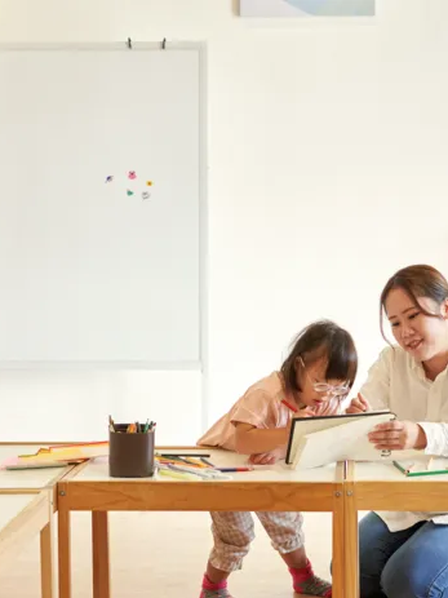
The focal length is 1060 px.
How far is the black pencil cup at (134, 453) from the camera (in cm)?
228.5
